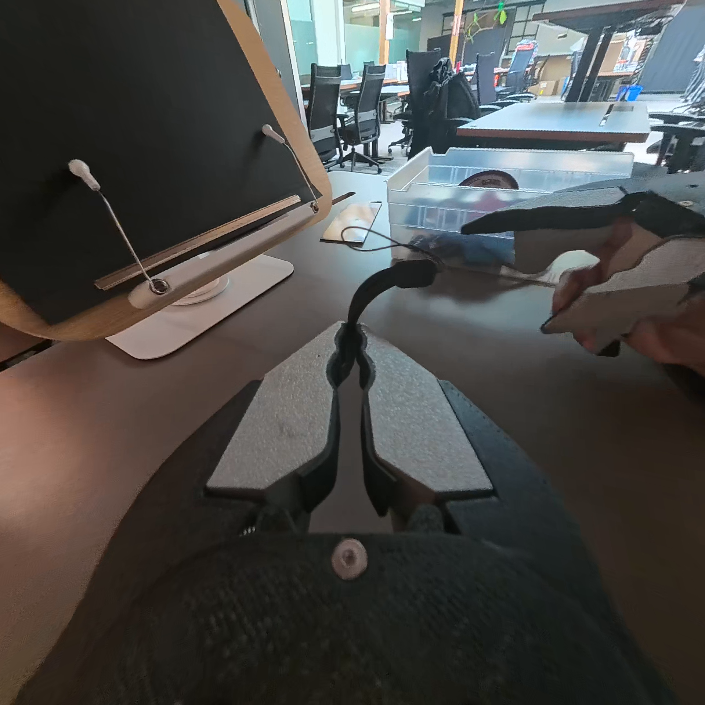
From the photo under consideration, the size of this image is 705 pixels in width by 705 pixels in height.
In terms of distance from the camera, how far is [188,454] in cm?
7.2

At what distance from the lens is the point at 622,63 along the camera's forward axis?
12.385 feet

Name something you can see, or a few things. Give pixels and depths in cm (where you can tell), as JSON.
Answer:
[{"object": "wooden-edged book stand", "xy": [152, 152], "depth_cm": 23.4}, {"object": "black cord strap", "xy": [385, 280]}, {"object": "clear plastic bin", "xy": [496, 183]}]

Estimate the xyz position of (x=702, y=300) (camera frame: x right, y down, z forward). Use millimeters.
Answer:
(222, -33, 187)

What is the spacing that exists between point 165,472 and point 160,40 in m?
0.360

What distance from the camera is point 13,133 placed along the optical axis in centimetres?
18.0

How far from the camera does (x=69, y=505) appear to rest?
195 millimetres

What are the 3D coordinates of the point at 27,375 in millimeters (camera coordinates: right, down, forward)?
(-312, 22, 285)

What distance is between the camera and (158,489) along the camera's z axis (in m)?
0.064

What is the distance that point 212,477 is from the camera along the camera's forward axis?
67 millimetres

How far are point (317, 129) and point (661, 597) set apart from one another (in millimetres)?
3069

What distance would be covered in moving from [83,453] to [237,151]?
29.2 centimetres

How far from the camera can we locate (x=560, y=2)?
172.19 inches

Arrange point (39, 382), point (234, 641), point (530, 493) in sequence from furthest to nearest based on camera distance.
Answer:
point (39, 382)
point (530, 493)
point (234, 641)

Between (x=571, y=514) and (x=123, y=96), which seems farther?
(x=123, y=96)

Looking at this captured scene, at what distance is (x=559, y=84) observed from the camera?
14.875ft

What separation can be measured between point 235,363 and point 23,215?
0.546ft

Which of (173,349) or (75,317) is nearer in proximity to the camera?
(75,317)
